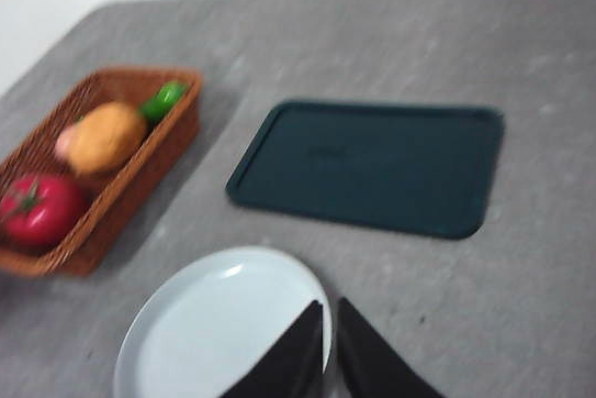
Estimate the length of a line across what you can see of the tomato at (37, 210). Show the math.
True size: about 8.0 cm
Opposite edges: (13, 241), (64, 177)
Size in the image = sqrt((64 - 13)^2 + (241 - 177)^2) = 82 px
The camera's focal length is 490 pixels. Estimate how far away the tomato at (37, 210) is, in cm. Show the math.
Distance from the camera = focal length * true size / size in the image = 490 * 8.0 / 82 = 47.8 cm
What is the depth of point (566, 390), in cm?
33.1
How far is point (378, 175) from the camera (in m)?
0.490
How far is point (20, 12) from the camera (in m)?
1.054
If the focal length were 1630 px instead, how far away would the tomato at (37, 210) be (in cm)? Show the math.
Distance from the camera = focal length * true size / size in the image = 1630 * 8.0 / 82 = 159.0 cm
